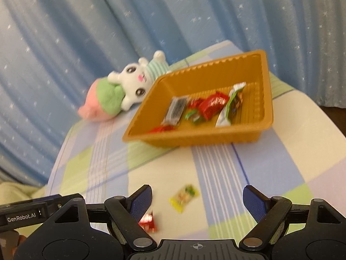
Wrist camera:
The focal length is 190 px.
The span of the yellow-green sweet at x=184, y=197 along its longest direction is 48 mm.
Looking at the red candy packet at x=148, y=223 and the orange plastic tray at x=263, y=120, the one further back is the red candy packet.
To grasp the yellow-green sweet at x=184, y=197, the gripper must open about 26 mm.
